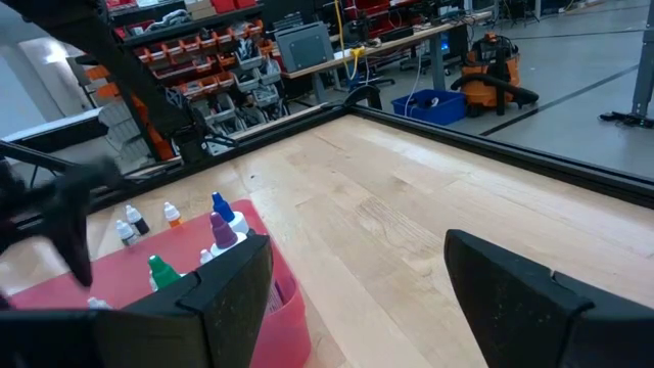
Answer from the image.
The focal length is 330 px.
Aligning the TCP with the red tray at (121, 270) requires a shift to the left.
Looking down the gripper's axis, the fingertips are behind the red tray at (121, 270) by 18.3 centimetres.
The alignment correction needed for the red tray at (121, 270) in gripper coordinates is 22.2 centimetres to the left and 14.2 centimetres down.
